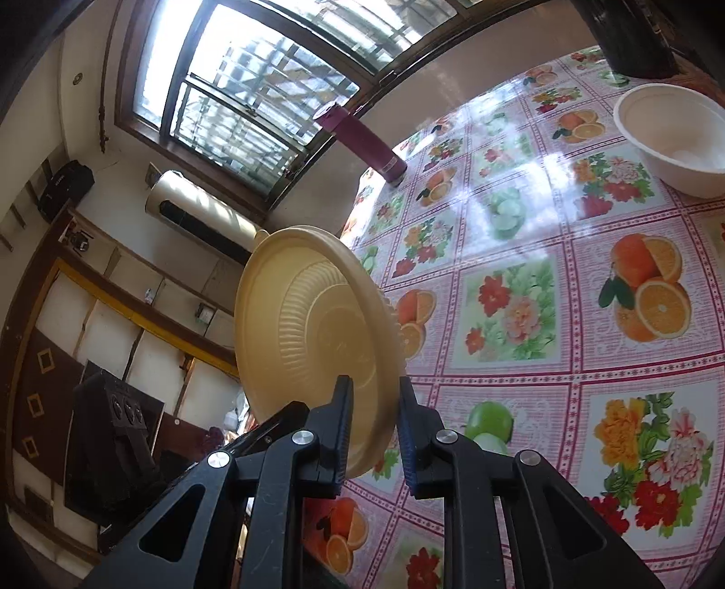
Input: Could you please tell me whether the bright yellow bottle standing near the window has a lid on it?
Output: The bottle near the window is actually purple rather than bright yellow, and it appears to have a lid.
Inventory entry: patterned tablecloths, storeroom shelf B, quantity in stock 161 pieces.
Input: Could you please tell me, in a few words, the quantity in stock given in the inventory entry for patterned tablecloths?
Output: 161 pieces
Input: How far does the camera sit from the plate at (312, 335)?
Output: around 7.4 inches
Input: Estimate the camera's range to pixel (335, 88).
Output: around 44.1 inches
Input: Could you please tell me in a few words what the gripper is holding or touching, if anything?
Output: A cream-coloured round dish
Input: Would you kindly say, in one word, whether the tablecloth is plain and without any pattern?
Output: No
